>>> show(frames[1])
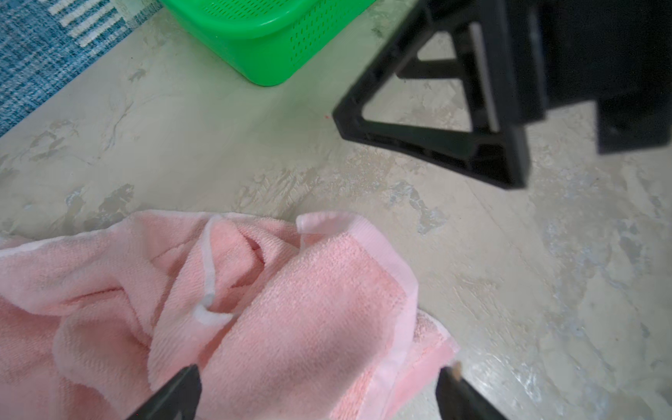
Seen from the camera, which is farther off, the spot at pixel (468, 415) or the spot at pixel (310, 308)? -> spot at pixel (310, 308)
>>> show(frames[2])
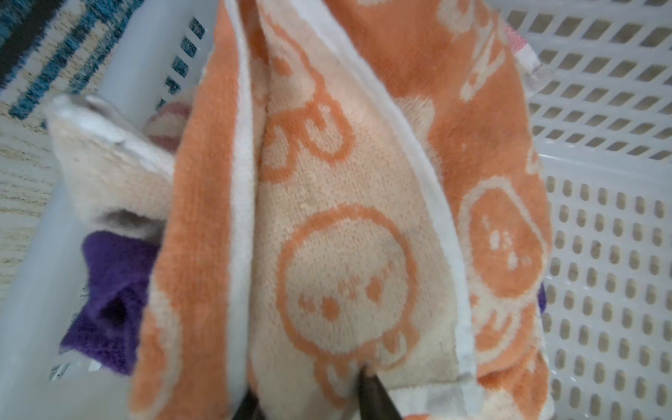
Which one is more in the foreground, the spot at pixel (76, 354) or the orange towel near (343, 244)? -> orange towel near (343, 244)
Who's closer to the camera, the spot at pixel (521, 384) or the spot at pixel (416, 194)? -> spot at pixel (416, 194)
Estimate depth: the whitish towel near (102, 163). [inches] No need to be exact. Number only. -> 3
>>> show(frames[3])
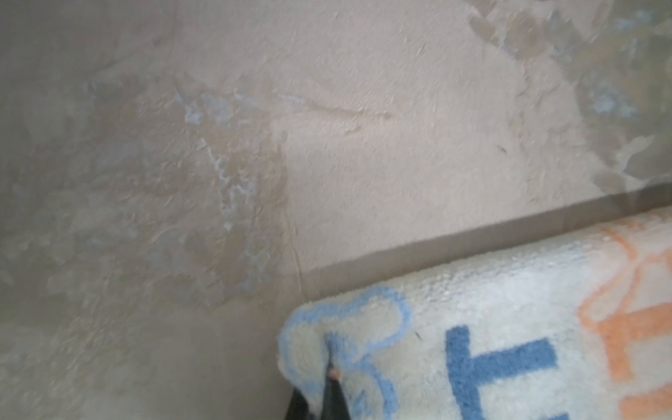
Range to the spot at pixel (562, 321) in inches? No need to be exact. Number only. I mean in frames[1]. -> 9
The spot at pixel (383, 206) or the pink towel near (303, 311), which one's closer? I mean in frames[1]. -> pink towel near (303, 311)
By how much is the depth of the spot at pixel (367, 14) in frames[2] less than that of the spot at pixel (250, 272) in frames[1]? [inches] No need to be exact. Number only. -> 5
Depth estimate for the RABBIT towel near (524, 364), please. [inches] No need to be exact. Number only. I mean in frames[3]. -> 4
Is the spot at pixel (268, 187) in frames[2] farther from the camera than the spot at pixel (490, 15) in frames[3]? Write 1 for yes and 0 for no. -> 0
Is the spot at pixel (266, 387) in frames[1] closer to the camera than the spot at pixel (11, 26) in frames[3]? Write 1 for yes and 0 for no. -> 0
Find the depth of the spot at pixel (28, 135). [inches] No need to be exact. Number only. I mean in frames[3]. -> 3
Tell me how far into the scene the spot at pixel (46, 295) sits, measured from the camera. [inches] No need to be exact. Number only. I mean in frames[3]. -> 3
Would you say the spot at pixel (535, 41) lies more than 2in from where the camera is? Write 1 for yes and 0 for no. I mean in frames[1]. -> 1
